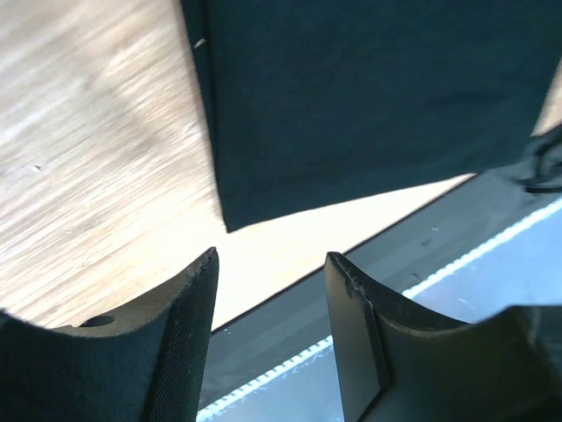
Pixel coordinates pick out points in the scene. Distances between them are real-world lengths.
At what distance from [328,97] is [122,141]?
11.8 cm

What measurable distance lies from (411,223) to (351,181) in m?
0.095

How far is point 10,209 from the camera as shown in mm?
183

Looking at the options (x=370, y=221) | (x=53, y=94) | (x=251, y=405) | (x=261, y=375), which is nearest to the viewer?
(x=53, y=94)

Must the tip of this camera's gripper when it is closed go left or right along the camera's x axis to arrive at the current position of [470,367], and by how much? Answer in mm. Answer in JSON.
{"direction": "right", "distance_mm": 28}

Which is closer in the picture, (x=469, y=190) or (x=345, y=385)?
(x=345, y=385)

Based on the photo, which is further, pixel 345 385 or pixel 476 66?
pixel 476 66

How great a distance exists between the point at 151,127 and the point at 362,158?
13.9 centimetres

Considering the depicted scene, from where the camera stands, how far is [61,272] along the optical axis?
0.217 metres

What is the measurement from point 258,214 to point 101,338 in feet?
0.644

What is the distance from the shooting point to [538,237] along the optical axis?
16.14 inches

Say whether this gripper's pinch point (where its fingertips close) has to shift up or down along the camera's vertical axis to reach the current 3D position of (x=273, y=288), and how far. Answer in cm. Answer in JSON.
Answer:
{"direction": "down", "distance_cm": 4.8}

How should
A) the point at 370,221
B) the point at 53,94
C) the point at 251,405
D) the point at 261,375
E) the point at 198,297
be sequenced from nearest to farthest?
the point at 198,297
the point at 53,94
the point at 370,221
the point at 261,375
the point at 251,405

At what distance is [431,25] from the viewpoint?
0.198 meters

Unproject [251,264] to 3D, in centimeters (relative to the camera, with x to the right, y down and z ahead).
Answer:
(-2.4, 4.1, 27.4)

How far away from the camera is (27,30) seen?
14.2cm

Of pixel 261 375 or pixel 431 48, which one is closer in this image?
pixel 431 48

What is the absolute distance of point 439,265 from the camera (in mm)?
367

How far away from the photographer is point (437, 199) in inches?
12.05

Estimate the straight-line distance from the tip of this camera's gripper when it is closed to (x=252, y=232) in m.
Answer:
0.106

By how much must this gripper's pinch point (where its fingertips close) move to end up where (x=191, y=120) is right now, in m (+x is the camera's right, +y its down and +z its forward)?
(-0.046, -0.069, 0.039)

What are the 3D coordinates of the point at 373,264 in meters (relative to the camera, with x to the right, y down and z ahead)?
(0.087, 0.049, 0.328)

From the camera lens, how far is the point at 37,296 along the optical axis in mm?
222

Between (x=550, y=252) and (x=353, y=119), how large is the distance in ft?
1.306

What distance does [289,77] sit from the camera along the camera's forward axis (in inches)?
7.38

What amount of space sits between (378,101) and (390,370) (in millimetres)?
186

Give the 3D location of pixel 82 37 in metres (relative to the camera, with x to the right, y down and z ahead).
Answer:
(-0.087, -0.077, 0.149)
